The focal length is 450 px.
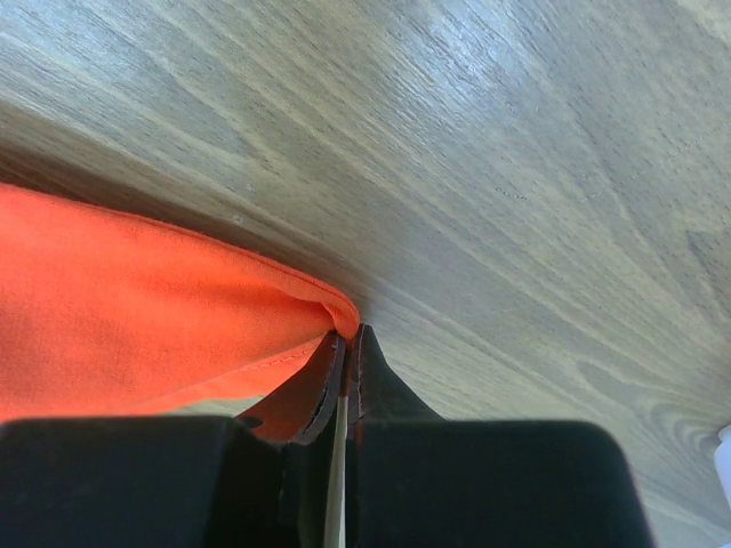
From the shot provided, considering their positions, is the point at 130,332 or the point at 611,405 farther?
the point at 611,405

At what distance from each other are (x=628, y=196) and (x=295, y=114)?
0.098m

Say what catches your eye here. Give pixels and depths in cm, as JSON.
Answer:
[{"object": "orange hem", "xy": [127, 297], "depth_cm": 12.9}]

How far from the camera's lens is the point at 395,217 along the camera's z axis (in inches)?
5.15

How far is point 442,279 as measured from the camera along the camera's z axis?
0.147 metres

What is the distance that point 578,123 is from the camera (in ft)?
0.383

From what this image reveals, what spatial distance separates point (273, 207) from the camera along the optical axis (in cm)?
12.6

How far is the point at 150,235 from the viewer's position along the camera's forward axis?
0.120 metres

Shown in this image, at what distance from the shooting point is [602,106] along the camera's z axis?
0.114 metres

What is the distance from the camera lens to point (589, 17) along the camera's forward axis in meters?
0.101

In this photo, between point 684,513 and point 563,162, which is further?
point 684,513

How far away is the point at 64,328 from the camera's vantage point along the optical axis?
0.133 meters

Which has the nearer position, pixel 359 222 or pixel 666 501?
pixel 359 222

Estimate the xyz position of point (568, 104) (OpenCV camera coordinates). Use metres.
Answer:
(0.051, -0.044, 0.113)

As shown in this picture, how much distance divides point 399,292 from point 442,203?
3.5 cm

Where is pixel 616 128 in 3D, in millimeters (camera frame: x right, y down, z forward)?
(66, -39, 118)

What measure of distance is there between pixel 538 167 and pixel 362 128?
5.0 cm
